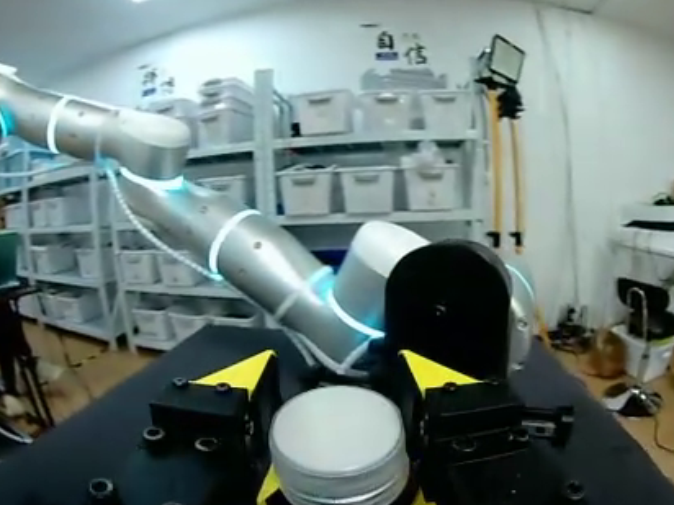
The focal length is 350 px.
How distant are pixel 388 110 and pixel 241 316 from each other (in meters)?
1.407

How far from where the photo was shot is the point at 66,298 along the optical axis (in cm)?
207.9

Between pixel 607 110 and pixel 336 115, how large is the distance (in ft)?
6.777

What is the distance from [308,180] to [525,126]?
4.962ft

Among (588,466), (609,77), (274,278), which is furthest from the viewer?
(609,77)

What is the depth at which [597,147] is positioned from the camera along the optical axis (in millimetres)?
1879

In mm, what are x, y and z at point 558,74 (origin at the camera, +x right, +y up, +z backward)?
(1603, 1275, -1864)

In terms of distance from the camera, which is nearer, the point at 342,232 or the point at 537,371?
the point at 537,371

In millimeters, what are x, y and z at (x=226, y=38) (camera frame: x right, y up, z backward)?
(-854, 1631, -2173)

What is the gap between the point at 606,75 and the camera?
1783mm

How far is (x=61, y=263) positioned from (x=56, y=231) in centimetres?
32.9

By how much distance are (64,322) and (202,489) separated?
307.1 cm

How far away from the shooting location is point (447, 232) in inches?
82.48

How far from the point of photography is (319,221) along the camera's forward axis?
178.4 centimetres

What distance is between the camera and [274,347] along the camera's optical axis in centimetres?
60.0

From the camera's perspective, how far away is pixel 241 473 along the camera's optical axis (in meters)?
0.062

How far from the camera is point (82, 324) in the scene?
2.092 metres

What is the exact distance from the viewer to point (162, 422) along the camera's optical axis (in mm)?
72

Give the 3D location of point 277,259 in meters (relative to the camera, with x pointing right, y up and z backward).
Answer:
(-0.070, -0.008, -0.399)

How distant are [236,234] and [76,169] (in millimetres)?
2385

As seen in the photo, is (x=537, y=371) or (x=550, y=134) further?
(x=550, y=134)

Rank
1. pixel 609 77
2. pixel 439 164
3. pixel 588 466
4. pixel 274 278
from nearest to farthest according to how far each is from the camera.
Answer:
pixel 588 466 < pixel 274 278 < pixel 439 164 < pixel 609 77
